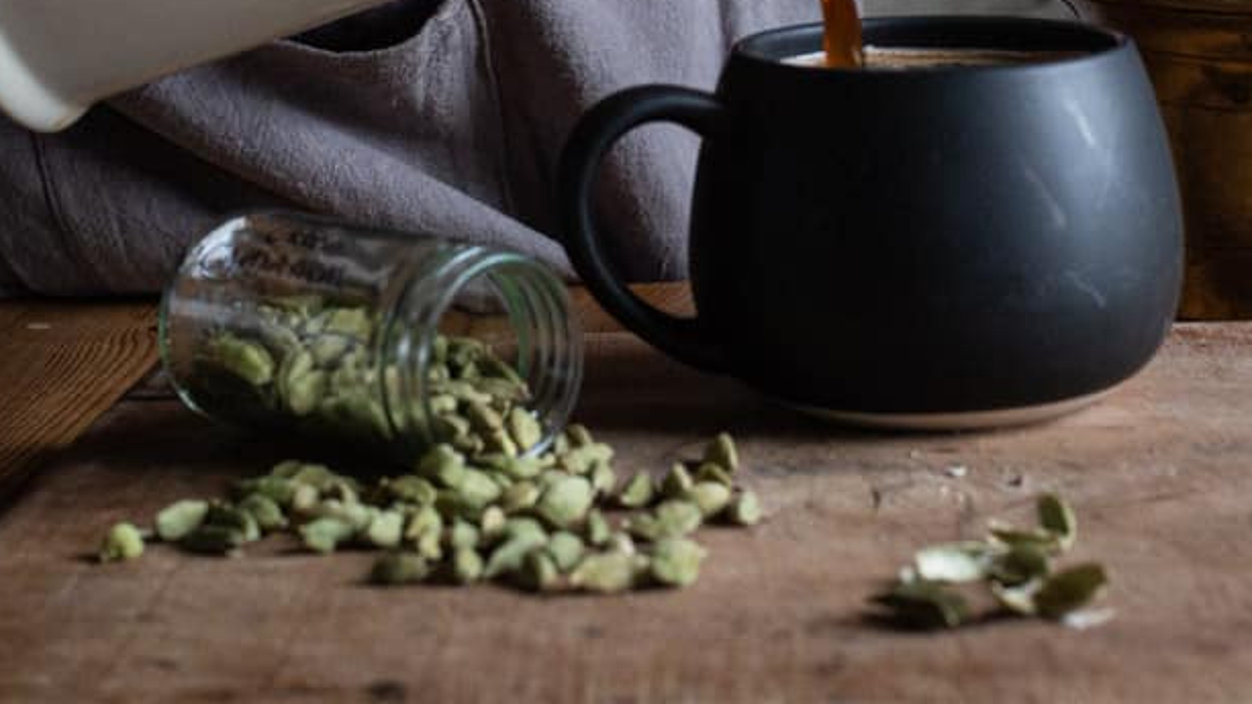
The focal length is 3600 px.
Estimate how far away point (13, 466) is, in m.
0.797
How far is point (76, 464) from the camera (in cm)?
77.7
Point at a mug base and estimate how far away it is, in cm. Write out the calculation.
Pixel: (952, 417)
Opposite edges: (789, 405), (1112, 388)
Size in pixels = √((1112 - 789)² + (405 - 388)²) = 323 px
True size ≈ 6.9 cm
Depth = focal length × true size / size in pixels = 3600 × 6.9 / 323 = 76.9 cm
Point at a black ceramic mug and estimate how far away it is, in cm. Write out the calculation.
Pixel: (909, 219)
Opposite edges: (566, 219), (1179, 219)
Size in pixels = 1179 - 566 = 613 px
True size ≈ 12.9 cm
Depth = focal length × true size / size in pixels = 3600 × 12.9 / 613 = 75.8 cm
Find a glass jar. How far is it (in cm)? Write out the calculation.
Pixel: (370, 337)
Opposite edges: (162, 309), (579, 366)
Size in pixels = √((579 - 162)² + (366 - 309)²) = 421 px
True size ≈ 9.1 cm
Depth = focal length × true size / size in pixels = 3600 × 9.1 / 421 = 77.8 cm
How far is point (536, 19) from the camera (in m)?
0.932
